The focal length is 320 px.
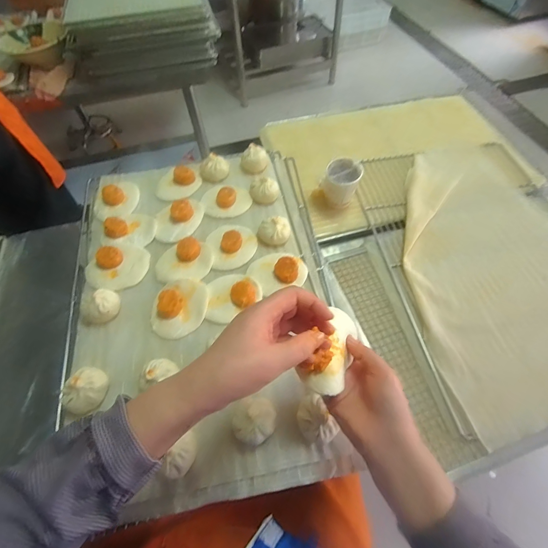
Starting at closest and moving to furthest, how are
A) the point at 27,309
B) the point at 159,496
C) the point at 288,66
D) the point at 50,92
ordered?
1. the point at 159,496
2. the point at 27,309
3. the point at 50,92
4. the point at 288,66

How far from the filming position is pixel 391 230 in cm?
67.7

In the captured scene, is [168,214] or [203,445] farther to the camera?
[168,214]

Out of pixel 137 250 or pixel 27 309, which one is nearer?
pixel 137 250

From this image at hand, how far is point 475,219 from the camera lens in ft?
2.148

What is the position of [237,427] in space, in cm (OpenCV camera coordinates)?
(-4.4, 18.9, 40.4)

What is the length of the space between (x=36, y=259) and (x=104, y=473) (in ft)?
2.101

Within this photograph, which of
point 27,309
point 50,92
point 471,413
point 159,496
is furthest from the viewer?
point 50,92

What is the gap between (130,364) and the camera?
48.5 cm

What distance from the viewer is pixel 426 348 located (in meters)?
0.529

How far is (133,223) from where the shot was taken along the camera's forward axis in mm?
617

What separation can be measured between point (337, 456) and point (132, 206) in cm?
55.8

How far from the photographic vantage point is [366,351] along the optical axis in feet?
1.176

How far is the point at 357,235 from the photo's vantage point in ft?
2.256

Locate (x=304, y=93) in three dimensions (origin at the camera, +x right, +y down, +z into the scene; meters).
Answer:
(0.228, -1.330, 2.338)

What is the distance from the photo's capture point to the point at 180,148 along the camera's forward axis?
5.448ft

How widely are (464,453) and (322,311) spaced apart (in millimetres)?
354

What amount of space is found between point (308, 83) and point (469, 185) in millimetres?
2012

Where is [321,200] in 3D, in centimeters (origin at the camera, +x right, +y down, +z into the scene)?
(10.5, -16.1, 70.2)

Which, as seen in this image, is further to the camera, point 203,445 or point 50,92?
point 50,92

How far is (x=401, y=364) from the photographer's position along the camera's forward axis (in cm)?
53.1

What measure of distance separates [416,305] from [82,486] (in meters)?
0.516

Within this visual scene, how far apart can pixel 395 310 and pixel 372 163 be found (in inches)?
14.99
